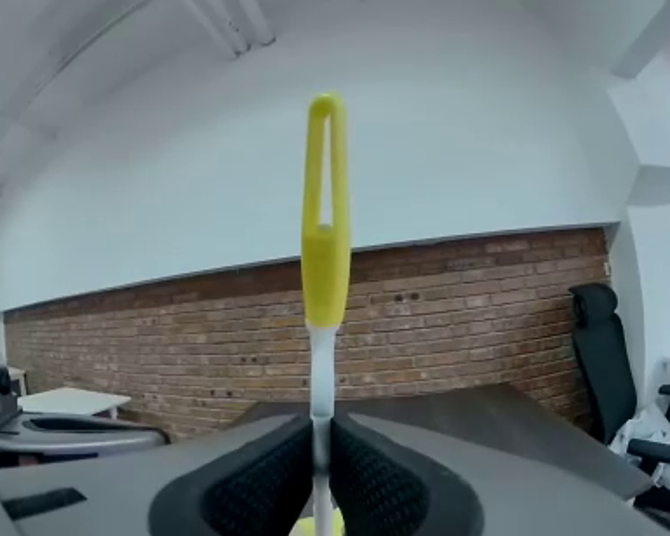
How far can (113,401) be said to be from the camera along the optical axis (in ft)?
3.66

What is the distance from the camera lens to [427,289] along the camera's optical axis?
113.1 centimetres

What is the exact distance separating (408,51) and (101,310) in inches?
96.31

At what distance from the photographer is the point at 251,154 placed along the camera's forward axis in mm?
1204

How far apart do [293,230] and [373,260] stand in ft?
1.24

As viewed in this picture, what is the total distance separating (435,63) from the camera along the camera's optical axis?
111.9 centimetres

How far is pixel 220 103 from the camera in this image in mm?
1287

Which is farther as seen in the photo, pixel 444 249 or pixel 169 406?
pixel 169 406

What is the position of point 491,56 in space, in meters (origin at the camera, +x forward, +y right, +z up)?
(1.078, 0.830, 1.122)

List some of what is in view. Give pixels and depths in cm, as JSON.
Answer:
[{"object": "brush", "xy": [324, 235], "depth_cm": 10.0}]

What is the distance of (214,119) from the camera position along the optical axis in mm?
1277

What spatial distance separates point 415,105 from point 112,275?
186.6cm

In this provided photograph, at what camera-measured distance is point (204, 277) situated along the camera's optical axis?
1.31m

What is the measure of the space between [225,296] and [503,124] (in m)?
1.58

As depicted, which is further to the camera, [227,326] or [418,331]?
[227,326]

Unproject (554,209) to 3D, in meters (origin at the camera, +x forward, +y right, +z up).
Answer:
(0.953, 0.947, 0.260)

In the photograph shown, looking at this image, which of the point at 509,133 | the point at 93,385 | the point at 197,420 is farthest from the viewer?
the point at 93,385

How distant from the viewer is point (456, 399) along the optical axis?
936mm
